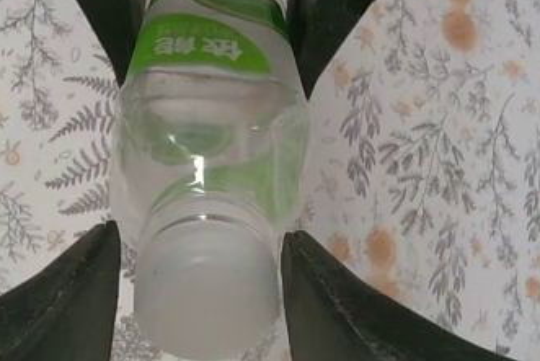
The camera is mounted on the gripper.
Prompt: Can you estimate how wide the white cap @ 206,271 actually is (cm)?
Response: About 3.1 centimetres

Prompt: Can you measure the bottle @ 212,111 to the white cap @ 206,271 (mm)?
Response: About 52 millimetres

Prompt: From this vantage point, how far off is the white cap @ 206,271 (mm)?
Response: About 133 millimetres

